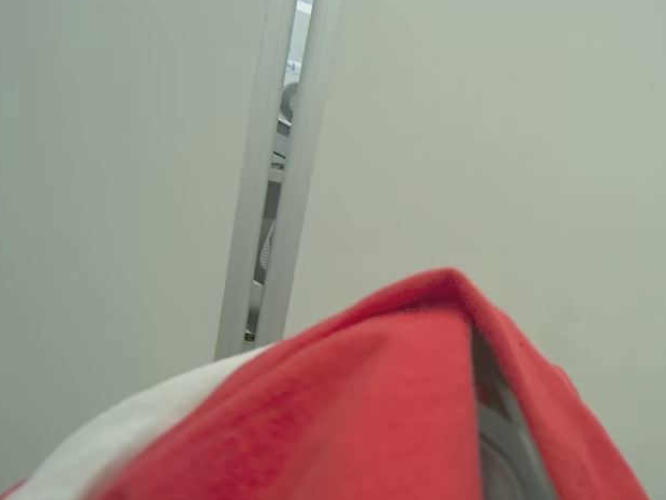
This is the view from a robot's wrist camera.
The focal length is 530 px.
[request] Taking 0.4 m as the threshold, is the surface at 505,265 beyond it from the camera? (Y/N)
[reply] Y
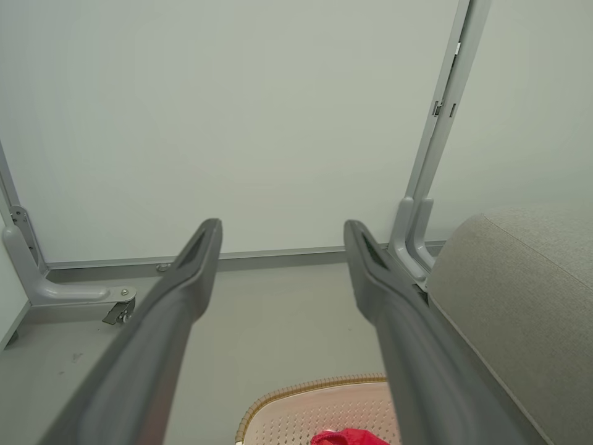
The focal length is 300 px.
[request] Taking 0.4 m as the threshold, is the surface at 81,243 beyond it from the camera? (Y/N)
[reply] Y
